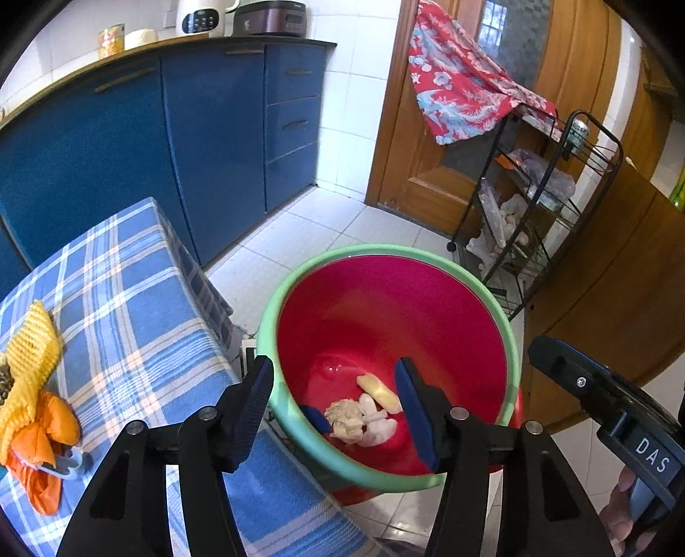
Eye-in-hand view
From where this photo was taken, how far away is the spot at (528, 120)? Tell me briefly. Depth: 524 mm.
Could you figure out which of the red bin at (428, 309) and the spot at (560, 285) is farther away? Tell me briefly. The spot at (560, 285) is further.
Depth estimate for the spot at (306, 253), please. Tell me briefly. 1036 mm or so.
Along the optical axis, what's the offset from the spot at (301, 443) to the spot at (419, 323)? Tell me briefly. Estimated 200 mm.
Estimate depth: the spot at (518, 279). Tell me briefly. 957 mm, roughly.
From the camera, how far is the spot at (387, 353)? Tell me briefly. Looks like 408 mm.
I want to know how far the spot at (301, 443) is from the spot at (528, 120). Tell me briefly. Best guess: 961 mm.
